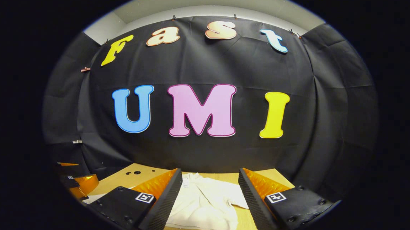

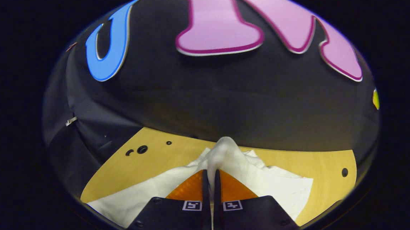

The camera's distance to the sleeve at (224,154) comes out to 0.16 m.
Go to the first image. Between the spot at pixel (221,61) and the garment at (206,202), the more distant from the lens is the spot at pixel (221,61).
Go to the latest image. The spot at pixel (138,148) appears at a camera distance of 0.42 m.
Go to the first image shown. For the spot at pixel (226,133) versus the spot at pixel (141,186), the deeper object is the spot at pixel (226,133).
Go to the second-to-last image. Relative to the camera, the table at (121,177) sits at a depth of 0.49 m.
